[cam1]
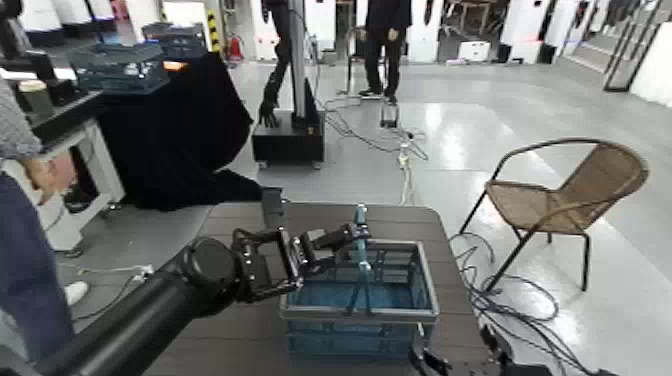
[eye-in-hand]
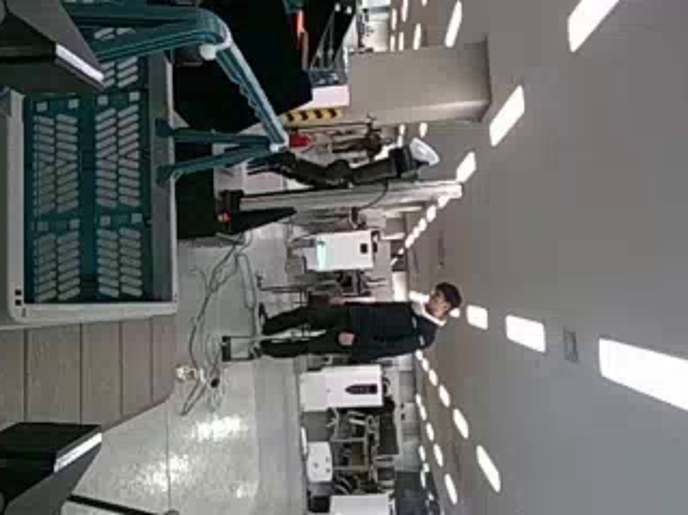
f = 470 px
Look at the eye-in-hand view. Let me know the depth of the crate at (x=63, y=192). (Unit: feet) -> approx. 1.4 feet
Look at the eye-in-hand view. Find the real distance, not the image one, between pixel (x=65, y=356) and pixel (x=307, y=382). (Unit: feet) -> approx. 18.8 feet
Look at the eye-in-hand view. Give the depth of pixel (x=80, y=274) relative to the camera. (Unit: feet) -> approx. 1.4 feet
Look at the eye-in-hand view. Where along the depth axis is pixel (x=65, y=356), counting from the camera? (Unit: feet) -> approx. 1.6 feet
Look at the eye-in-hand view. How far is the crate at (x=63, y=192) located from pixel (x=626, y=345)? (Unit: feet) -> approx. 11.1 feet
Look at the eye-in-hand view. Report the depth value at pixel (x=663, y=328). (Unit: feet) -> approx. 8.9 feet
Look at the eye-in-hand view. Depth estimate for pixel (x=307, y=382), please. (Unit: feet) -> approx. 19.8 feet
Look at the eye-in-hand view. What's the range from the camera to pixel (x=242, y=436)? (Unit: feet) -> approx. 11.6 feet
